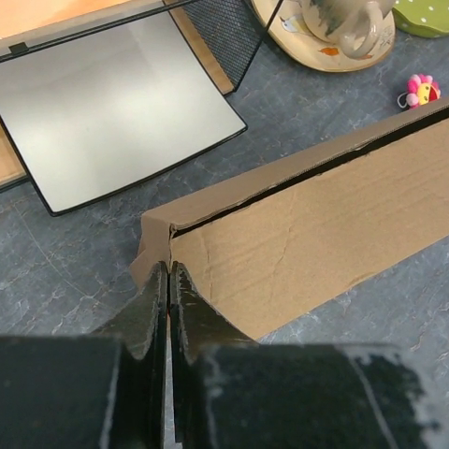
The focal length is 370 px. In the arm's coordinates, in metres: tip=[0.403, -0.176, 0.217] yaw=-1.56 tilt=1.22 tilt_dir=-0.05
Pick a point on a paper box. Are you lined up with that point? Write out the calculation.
Paper box: pixel (319, 233)
Spot straight below the gripper: (140, 318)
Offset right in the picture ≈ 0.075 m
Offset up in the picture ≈ 0.023 m
Picture right, in the arm's axes = (cos(yaw), sin(yaw)) = (cos(-1.56), sin(-1.56)) = (0.011, -1.000)
Picture up, in the arm's axes = (-sin(yaw), cos(yaw)) = (1.000, 0.011)
Move = offset right · picture right + offset up · picture up = 0.075 · (0.011, -1.000) + 0.023 · (1.000, 0.011) = (0.024, -0.075) m
New position = tip + move = (0.403, -0.176) + (0.024, -0.075) = (0.427, -0.251) m
Distance to move = √(0.024² + (-0.075)²) = 0.079 m
Lined up (within 0.02 m)? 0.079 ≥ 0.02, so no
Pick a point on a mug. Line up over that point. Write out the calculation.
Mug: pixel (341, 22)
Spot straight below the gripper: (140, 318)
Offset right in the picture ≈ 0.220 m
Offset up in the picture ≈ 0.327 m
Picture right, in the arm's axes = (cos(yaw), sin(yaw)) = (cos(-1.56), sin(-1.56)) = (0.011, -1.000)
Picture up, in the arm's axes = (-sin(yaw), cos(yaw)) = (1.000, 0.011)
Move = offset right · picture right + offset up · picture up = 0.220 · (0.011, -1.000) + 0.327 · (1.000, 0.011) = (0.329, -0.216) m
New position = tip + move = (0.403, -0.176) + (0.329, -0.216) = (0.732, -0.392) m
Distance to move = √(0.329² + (-0.216)²) = 0.394 m
Lined up before the move (within 0.02 m)? 0.394 ≥ 0.02, so no
